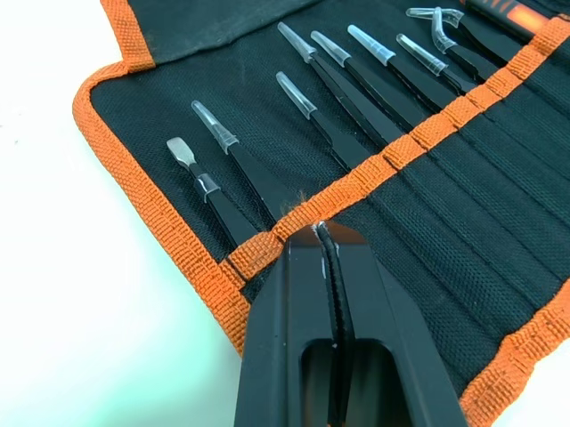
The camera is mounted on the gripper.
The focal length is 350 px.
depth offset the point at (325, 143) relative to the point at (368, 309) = 2.6 in
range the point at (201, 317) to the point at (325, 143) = 2.9 in
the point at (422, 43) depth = 6.2 in
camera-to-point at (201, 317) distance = 3.9 in
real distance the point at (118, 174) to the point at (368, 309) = 3.7 in
